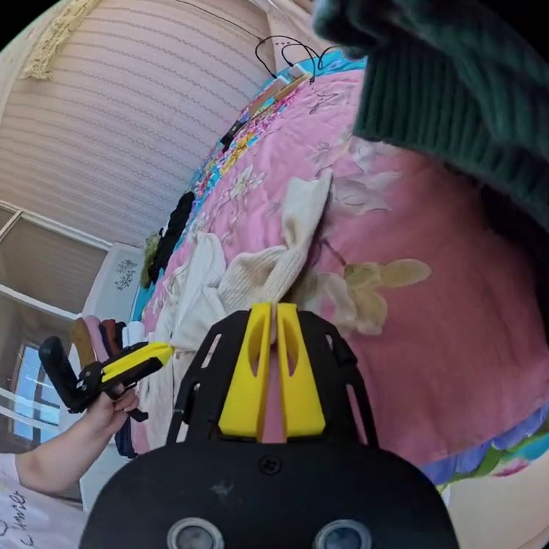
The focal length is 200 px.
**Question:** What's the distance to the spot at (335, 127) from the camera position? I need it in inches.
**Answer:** 11.9 inches.

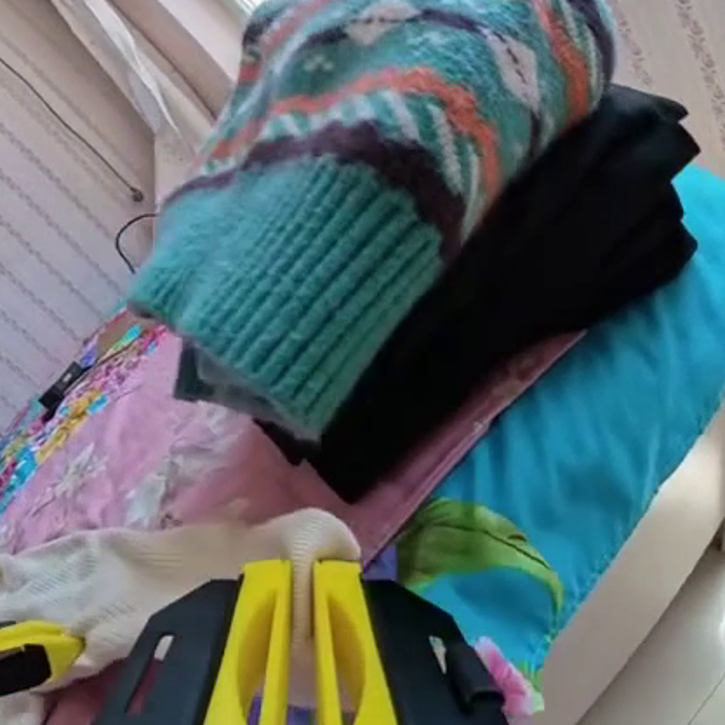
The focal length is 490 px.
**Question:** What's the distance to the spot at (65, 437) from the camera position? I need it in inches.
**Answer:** 37.7 inches.

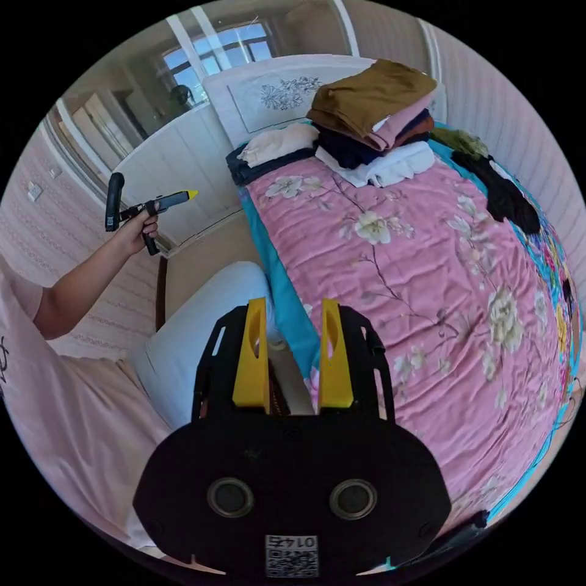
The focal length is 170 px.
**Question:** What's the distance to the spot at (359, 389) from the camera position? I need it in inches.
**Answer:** 2.5 inches.

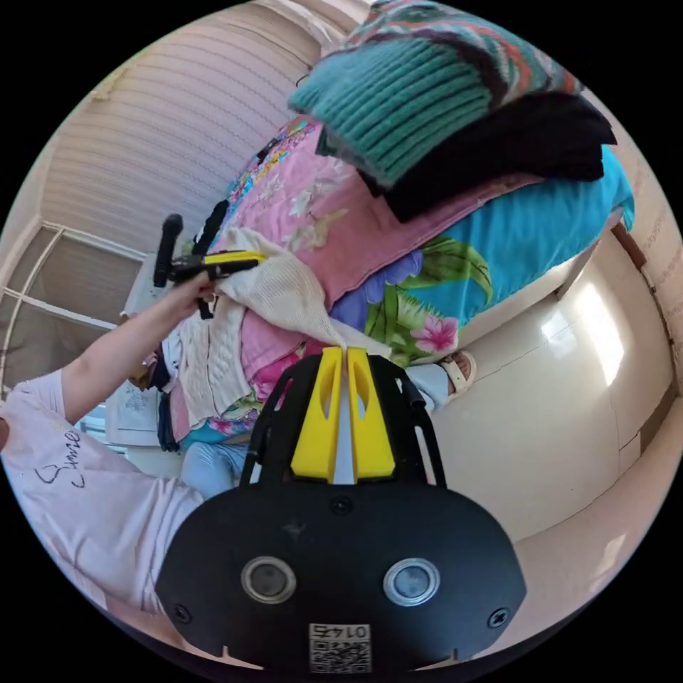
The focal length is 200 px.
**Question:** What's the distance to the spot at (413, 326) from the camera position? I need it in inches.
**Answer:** 9.7 inches.

